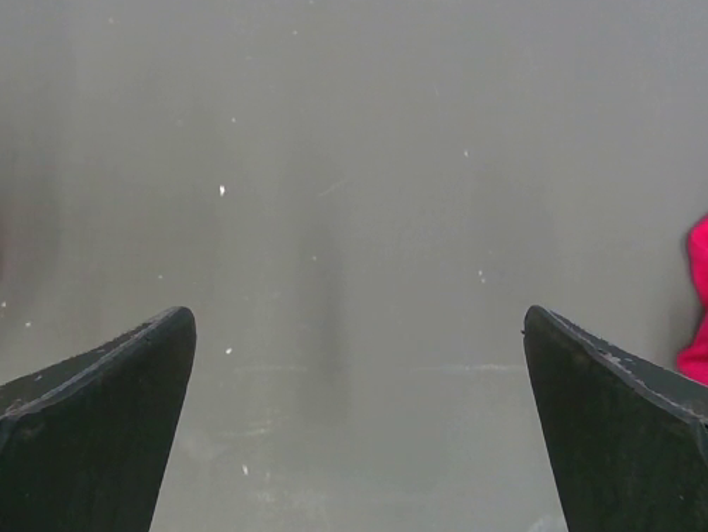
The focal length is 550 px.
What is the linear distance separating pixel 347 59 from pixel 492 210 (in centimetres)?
15.0

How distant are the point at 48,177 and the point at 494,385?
0.327m

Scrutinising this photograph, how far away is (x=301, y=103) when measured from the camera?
0.386 metres

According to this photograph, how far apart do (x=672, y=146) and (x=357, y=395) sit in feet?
0.915

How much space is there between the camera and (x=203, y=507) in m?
0.338

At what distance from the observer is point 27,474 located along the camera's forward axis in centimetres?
7.8

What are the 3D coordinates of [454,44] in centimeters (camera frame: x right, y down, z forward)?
(7.4, -16.2, 39.4)

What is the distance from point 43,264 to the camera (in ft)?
1.200

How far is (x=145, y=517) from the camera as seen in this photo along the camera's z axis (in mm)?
120

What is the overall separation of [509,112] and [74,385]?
0.355m

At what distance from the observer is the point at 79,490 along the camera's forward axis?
92 mm

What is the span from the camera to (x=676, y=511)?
0.255 ft

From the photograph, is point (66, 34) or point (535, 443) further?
point (66, 34)

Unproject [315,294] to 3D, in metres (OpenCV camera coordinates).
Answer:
(-0.025, 0.018, 0.361)

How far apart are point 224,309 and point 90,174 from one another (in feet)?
0.437

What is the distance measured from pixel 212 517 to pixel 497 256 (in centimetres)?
24.0

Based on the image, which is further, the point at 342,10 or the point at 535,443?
the point at 342,10

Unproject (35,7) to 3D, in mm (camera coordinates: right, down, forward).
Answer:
(-234, -190, 403)

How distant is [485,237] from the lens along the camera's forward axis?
36.7 centimetres

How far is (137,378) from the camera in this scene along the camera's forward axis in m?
0.114

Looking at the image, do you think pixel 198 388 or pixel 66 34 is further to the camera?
pixel 66 34
